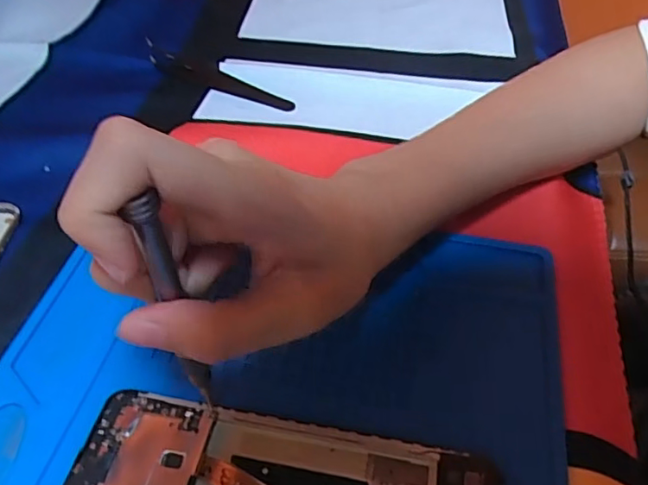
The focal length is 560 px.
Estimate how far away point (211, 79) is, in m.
0.371
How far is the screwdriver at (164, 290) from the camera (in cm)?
18.2
